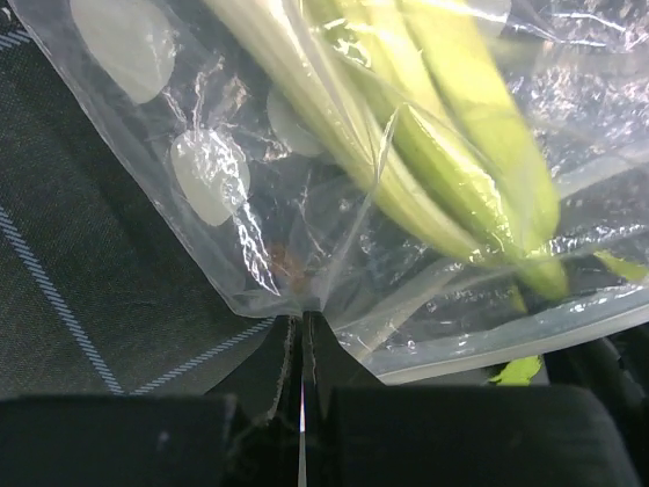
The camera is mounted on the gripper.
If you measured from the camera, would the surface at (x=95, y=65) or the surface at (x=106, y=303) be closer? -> the surface at (x=95, y=65)
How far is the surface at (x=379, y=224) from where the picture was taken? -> 159 millimetres
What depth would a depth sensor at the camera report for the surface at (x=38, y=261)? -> 124 millimetres
